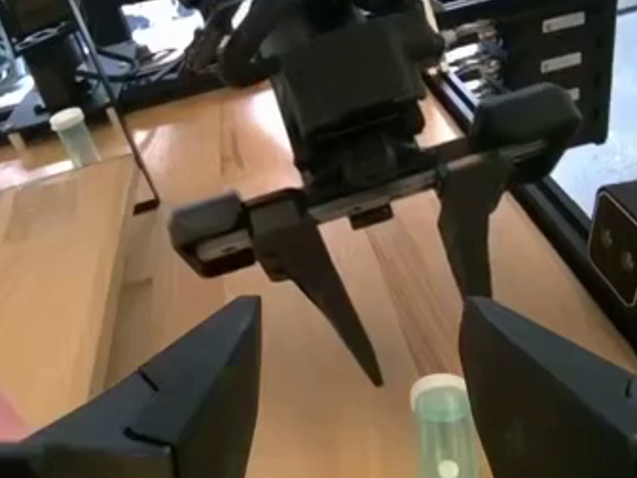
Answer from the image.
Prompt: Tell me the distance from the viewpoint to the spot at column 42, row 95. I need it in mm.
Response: It's about 622mm away.

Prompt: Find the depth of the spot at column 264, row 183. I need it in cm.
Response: It's 47.0cm away.

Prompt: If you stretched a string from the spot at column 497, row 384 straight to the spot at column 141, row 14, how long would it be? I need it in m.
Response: About 1.068m.

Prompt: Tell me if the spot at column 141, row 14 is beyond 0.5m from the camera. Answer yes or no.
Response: Yes.

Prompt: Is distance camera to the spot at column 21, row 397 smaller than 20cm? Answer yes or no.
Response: No.

